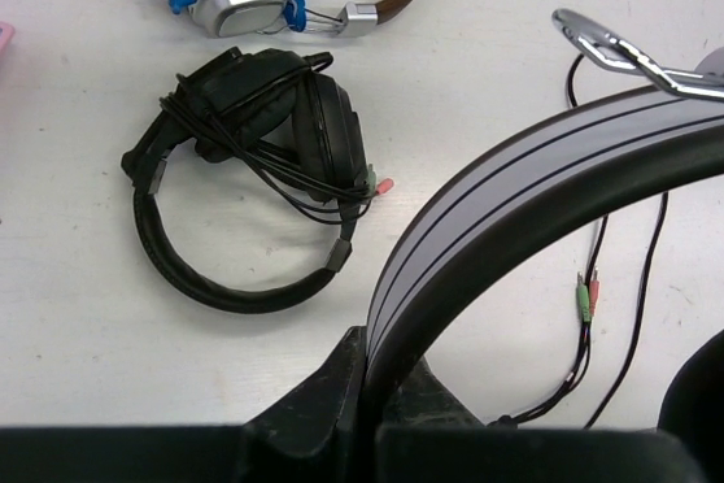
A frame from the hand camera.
Question: Would you advise leaving a bigger empty area for the black headphones than for the ear cup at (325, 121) on a desk?
Answer: Yes.

Question: Which of the ear cup or the black headphones would need the larger backdrop to be photographed in full?
Answer: The black headphones.

Question: Which side of the frame should the arm head for if it wants to touch the black headphones: left or right?
Answer: Left.

